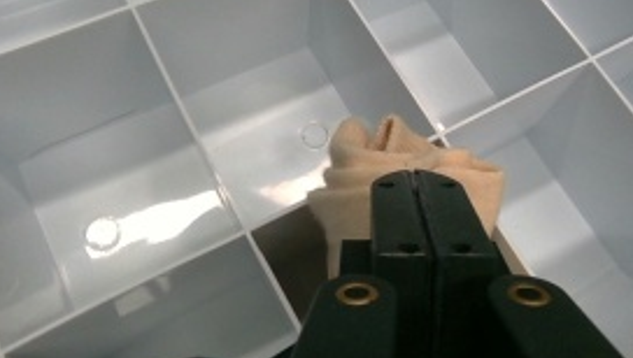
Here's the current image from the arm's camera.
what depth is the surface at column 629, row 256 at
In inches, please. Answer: 7.0 inches
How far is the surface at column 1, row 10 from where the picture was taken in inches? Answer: 8.6 inches
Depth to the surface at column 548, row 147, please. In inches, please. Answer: 7.7 inches
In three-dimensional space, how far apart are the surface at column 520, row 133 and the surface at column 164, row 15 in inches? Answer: 5.4 inches
